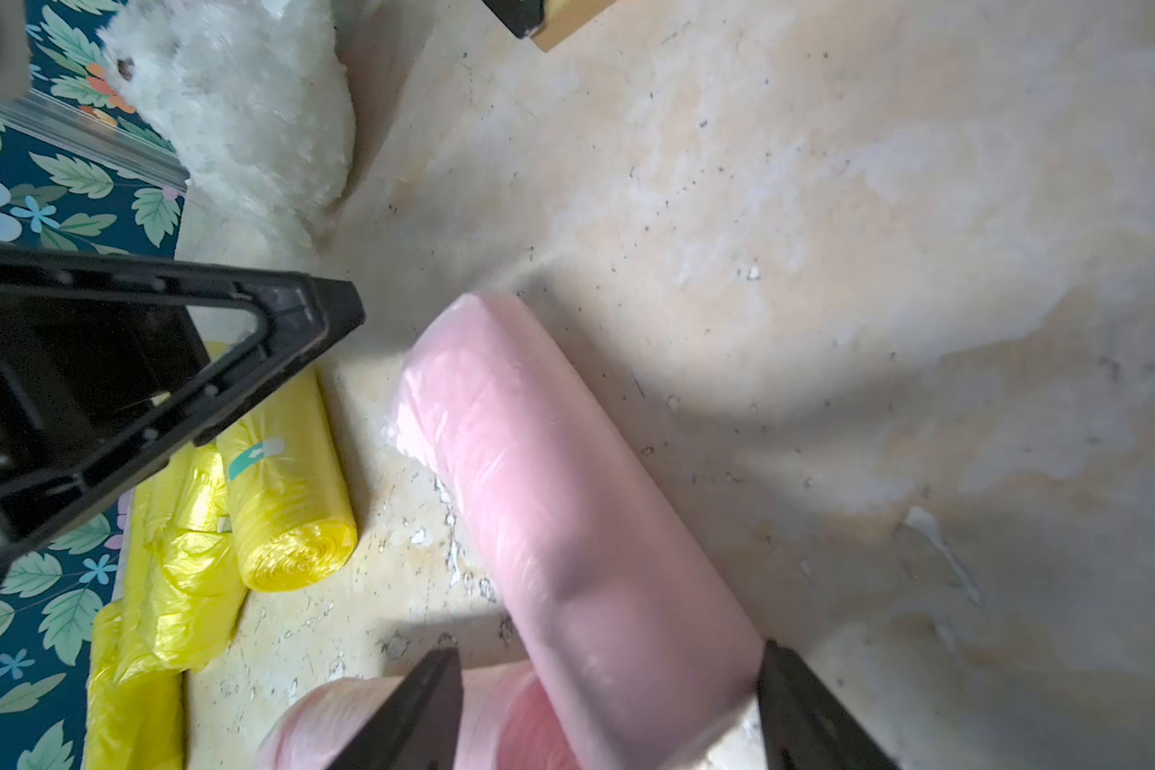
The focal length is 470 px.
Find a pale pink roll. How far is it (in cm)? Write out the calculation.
Position in the image: (547, 445)
Edge pixels: (447, 309), (699, 753)
Size in the image = sqrt((699 - 447)^2 + (753 - 309)^2) = 511 px
True size ≈ 12.5 cm
Distance from the camera = focal length * true size / size in the image = 470 * 12.5 / 511 = 11.5 cm
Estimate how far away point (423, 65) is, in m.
0.286
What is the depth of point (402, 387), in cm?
15.3
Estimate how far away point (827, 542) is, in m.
0.117
